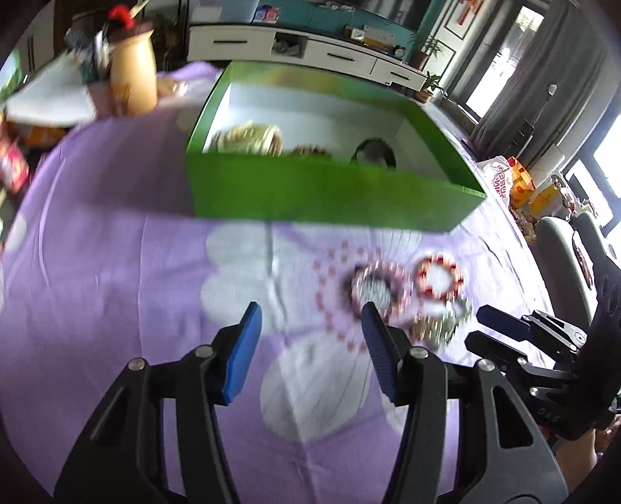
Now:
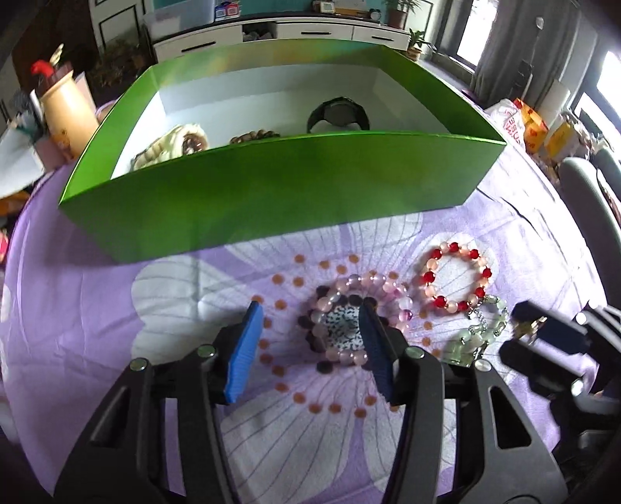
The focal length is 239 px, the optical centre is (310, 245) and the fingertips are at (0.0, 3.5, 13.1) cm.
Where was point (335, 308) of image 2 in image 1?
[366, 281]
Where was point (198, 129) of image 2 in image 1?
[279, 133]
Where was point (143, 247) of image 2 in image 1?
[223, 208]
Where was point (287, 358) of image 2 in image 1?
[335, 308]
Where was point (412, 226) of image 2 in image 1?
[414, 239]
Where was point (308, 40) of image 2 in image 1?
[351, 79]
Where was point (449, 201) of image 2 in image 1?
[440, 228]
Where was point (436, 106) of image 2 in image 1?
[443, 160]
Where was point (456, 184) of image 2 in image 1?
[446, 218]
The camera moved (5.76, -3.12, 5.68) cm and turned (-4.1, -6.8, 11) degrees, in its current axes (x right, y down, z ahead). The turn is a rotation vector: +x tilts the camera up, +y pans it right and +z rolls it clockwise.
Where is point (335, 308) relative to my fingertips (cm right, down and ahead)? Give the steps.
In image 1: (366, 281)
Lens distortion: small
Corrected for the turn = (366, 281) rotated by (4.1, 6.8, -11) degrees = (401, 250)
Shift in x = 401 − 335 = 66 px
Pixels from centre = 401 − 310 = 91 px
Depth = (focal length × move right − pixels from centre × move ahead) ÷ shift = (239 × 5.76 − 91 × 5.68) ÷ 66 = (1376.64 − 516.88) ÷ 66 = 859.76 ÷ 66 = 13.0 cm
Right of the camera = (x − centre x) × depth ÷ focal length = (335 − 310) × 13.0 ÷ 239 = 1.4 cm
Down from the camera = (y − centre y) × depth ÷ focal length = (308 − 245) × 13.0 ÷ 239 = 3.4 cm
From the fingertips = (right, down, depth) − fingertips = (1.4, 3.4, 13.0) − (0.0, 3.5, 13.1) = (1.4, -0.1, -0.1) cm
Between the fingers? yes
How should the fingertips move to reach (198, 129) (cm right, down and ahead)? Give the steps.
In image 1: (279, 133)
Lens distortion: too large to triangulate
Estimated depth ≈ 15.1 cm
Right of the camera ≈ -8.5 cm
Down from the camera ≈ -8.8 cm
From the fingertips = (right, down, depth) − fingertips = (-8.5, -8.8, 15.1) − (0.0, 3.5, 13.1) = (-8.5, -12.3, 2.0) cm
Between the fingers? no
